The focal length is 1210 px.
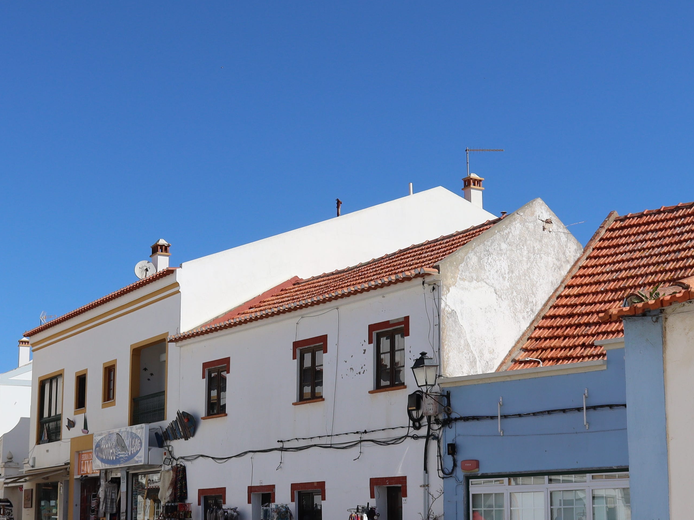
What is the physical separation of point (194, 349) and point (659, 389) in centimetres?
2232

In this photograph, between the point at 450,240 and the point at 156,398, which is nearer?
the point at 450,240

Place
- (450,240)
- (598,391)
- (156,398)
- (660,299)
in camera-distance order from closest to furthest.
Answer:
(660,299), (598,391), (450,240), (156,398)

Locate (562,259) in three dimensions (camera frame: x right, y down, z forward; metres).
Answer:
(4.35, 0.00, 24.89)

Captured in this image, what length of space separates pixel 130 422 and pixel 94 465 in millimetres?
1862

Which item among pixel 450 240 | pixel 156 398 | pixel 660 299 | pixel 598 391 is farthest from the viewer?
pixel 156 398

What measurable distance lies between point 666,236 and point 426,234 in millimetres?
8858

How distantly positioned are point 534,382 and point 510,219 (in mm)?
4329

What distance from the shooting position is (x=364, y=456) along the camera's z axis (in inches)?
897

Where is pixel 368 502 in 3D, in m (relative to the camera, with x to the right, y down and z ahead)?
(0.39, 4.48, 22.40)

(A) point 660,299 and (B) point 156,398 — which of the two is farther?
(B) point 156,398

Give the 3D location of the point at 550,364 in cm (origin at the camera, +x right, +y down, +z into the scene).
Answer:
(344, 178, 2080)

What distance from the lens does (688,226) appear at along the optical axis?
890 inches

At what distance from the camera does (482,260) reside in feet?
74.2

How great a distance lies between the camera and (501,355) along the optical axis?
2267cm

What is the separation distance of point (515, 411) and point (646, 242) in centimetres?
491

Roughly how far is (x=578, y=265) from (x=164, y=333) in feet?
36.2

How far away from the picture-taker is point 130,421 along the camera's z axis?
31317 mm

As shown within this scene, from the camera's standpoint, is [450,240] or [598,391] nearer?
[598,391]

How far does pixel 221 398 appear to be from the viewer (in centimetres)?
2761

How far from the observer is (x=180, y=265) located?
96.2 ft

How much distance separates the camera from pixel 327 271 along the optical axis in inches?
1207

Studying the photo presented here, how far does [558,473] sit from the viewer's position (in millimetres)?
19708
